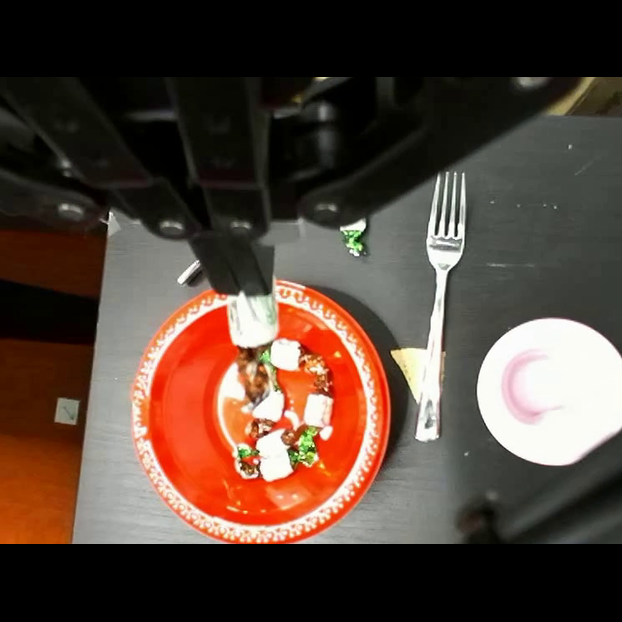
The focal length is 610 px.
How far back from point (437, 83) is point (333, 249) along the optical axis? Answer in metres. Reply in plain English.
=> Depth difference is 0.373 m.
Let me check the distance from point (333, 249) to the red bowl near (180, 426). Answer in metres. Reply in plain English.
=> Approximately 0.169 m.
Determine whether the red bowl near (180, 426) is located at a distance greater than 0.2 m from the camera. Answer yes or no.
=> Yes
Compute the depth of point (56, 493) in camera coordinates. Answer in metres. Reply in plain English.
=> It's about 1.327 m away.
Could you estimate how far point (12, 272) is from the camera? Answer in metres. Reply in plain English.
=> About 1.375 m.
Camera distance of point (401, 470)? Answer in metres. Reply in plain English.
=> 0.430 m.
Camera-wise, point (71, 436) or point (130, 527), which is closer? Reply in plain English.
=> Point (130, 527) is closer.
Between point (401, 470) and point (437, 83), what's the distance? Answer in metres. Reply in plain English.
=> The distance is about 0.374 m.
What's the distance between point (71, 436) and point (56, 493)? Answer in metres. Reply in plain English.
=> Close to 0.122 m.
